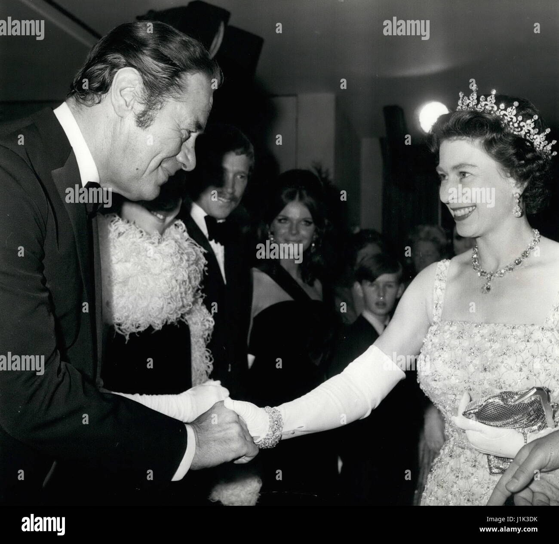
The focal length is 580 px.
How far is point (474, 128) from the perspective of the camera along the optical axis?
1648mm

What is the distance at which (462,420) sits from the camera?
1556mm

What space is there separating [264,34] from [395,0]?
1.09 m

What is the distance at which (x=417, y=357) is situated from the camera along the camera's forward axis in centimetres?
183

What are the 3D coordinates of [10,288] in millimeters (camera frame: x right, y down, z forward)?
(-579, 36, 1254)

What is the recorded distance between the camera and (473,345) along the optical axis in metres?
1.65

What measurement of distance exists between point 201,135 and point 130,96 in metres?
0.95

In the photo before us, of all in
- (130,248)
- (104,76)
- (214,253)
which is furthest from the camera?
(214,253)

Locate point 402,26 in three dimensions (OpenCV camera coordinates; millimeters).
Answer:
(742, -1481, 3508)

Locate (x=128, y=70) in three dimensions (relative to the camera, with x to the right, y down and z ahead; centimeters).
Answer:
(-39, -52, 150)

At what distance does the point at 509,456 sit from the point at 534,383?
0.21 meters

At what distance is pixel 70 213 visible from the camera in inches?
54.4

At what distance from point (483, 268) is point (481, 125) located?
42 cm

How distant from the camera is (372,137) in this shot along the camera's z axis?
7.02m

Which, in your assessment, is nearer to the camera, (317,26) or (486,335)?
(486,335)

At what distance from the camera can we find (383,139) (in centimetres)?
689

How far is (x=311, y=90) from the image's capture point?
5289 mm

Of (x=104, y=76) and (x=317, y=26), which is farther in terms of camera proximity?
(x=317, y=26)

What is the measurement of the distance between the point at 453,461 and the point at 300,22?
115 inches

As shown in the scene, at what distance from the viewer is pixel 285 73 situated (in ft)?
15.7

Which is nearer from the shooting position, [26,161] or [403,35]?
[26,161]

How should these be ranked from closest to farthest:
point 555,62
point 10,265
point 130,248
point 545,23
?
point 10,265 < point 130,248 < point 545,23 < point 555,62

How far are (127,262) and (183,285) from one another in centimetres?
21
